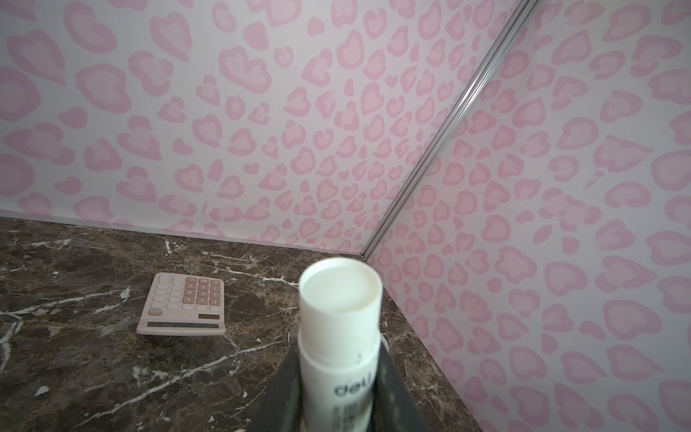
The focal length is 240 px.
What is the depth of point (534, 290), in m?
0.575
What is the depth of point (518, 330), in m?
0.586
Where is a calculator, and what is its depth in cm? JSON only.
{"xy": [183, 306], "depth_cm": 40.9}
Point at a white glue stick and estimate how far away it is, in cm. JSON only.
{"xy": [339, 336], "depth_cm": 6.1}
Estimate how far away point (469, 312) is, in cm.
67.3
